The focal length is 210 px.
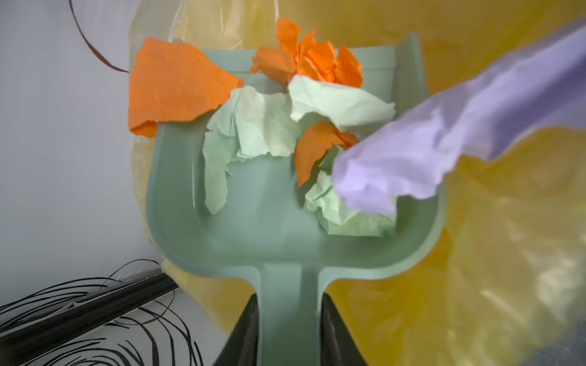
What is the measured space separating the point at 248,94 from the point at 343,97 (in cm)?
5.9

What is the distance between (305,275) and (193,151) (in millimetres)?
101

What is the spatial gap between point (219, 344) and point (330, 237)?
1.359ft

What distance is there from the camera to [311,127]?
4.95 inches

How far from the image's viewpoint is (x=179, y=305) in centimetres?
43.2

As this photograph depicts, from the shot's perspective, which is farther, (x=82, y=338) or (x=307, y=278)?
(x=82, y=338)

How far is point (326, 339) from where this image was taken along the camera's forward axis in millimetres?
76

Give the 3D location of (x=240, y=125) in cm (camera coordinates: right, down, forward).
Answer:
(-3.1, -3.5, 12.6)

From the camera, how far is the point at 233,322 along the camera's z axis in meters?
0.124

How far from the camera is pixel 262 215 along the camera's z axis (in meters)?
0.128

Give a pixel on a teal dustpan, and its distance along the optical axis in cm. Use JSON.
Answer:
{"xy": [269, 231], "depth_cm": 12.5}

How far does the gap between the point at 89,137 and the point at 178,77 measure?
0.260 meters

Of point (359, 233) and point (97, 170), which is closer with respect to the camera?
point (359, 233)

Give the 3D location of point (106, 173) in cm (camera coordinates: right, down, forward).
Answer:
(-28.2, -1.8, 31.0)

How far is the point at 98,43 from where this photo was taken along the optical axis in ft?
0.812

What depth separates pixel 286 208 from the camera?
12.8 cm

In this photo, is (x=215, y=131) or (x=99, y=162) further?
(x=99, y=162)

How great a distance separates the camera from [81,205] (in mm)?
301
